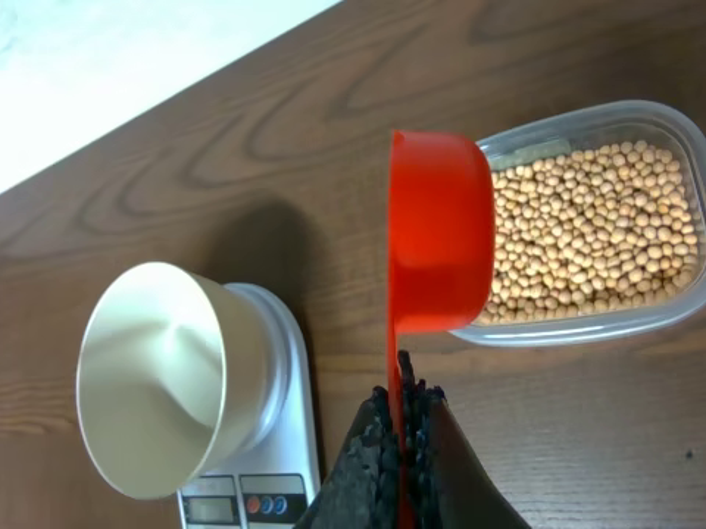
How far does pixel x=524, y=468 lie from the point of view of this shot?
30.4 cm

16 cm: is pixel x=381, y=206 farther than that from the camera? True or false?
True

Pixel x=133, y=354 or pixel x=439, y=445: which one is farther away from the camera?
Pixel x=133, y=354

